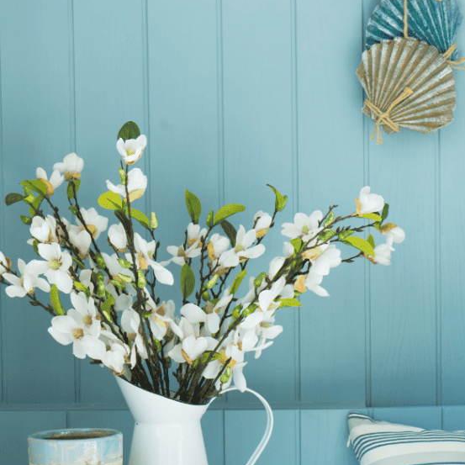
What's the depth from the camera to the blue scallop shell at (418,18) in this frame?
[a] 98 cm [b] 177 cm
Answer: b
